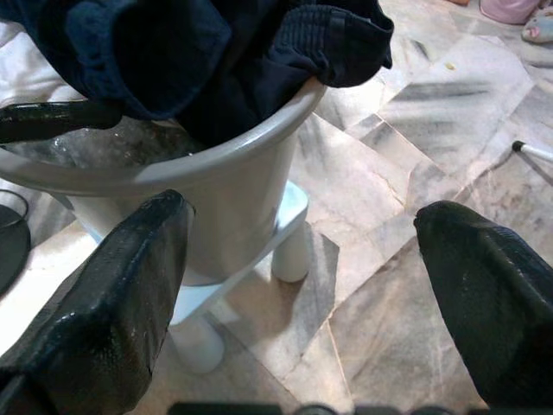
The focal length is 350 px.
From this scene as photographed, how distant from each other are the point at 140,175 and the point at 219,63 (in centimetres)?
9.3

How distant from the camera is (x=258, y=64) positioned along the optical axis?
248mm

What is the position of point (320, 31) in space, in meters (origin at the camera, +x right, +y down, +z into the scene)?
(0.030, -0.124, 0.248)

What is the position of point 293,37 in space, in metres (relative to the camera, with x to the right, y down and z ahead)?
(0.010, -0.121, 0.252)

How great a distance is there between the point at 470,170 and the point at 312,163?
464 mm

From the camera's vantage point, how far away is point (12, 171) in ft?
0.704

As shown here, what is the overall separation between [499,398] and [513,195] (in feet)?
3.586

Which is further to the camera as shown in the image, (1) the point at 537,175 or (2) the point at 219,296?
(1) the point at 537,175

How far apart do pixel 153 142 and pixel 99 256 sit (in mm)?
221

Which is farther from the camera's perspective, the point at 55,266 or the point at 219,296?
the point at 55,266

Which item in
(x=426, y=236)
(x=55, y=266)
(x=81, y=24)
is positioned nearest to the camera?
(x=426, y=236)

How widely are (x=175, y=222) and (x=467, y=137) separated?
1.180 meters

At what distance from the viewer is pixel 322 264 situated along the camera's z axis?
831mm

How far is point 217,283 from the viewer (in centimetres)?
50.5

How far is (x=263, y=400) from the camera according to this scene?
67.2 centimetres

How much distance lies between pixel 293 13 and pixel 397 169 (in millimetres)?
810

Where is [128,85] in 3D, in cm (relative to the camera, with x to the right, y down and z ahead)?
(-9.0, -7.1, 20.6)

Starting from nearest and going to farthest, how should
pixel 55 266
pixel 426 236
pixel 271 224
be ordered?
pixel 426 236 < pixel 271 224 < pixel 55 266

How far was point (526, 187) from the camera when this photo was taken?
98.6cm

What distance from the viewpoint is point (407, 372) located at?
2.344 ft

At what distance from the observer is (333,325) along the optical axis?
75.7cm

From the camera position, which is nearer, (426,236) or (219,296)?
(426,236)

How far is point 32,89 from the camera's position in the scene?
0.231m
